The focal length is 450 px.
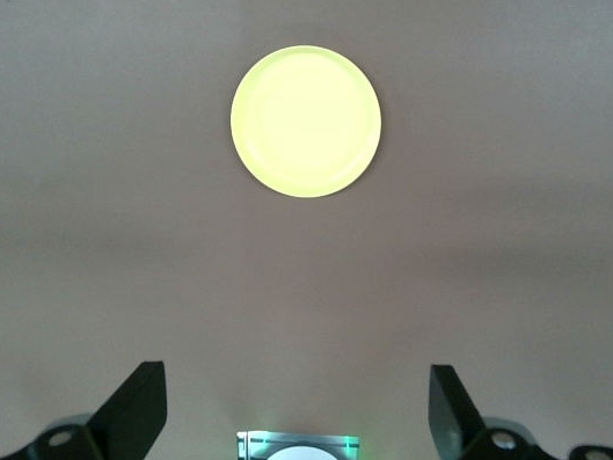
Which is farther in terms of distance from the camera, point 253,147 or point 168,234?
point 168,234

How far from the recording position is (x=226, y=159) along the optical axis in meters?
0.588

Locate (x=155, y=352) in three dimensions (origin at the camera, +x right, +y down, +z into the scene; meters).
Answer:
(-0.226, 0.185, 0.694)

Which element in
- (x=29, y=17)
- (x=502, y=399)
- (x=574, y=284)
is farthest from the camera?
(x=502, y=399)

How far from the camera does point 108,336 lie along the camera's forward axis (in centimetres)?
69.1

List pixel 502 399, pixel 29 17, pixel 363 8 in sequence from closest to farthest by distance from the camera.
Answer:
pixel 363 8
pixel 29 17
pixel 502 399

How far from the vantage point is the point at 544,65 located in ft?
1.701

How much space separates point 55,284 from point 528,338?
693mm

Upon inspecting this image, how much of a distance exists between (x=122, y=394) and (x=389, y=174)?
1.609 feet

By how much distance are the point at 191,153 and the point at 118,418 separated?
0.500m

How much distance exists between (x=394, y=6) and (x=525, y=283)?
40.8cm

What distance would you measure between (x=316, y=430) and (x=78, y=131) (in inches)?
22.07

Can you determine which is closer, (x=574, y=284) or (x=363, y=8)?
(x=363, y=8)

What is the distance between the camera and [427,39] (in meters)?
0.521

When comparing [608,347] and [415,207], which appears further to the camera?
[608,347]

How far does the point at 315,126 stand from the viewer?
0.563 m

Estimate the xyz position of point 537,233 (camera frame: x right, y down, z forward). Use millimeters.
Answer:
(312, 5, 589)

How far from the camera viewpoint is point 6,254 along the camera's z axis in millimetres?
657

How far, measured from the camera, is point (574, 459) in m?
0.096

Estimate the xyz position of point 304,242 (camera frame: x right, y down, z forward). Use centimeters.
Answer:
(-0.3, 1.7, 61.8)

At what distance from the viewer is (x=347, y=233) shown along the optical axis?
60.9 centimetres

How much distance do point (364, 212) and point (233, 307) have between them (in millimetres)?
235

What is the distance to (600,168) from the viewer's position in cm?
55.4
